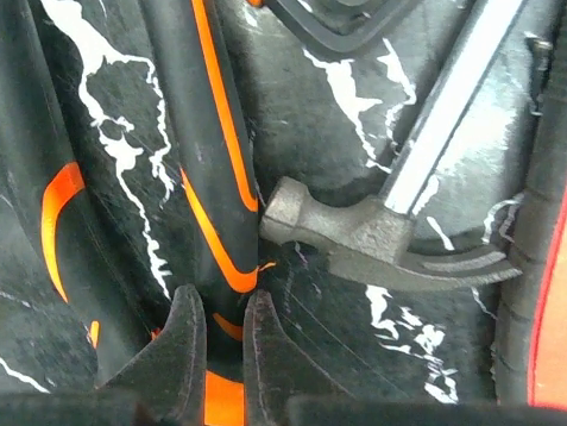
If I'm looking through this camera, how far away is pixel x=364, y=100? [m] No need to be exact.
0.14 meters

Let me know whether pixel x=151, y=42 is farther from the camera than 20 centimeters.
no

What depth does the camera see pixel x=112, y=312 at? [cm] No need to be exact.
14 centimeters

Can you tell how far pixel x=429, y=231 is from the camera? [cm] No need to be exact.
15 centimeters

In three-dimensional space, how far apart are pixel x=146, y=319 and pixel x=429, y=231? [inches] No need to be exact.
4 inches

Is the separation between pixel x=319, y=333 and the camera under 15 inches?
yes

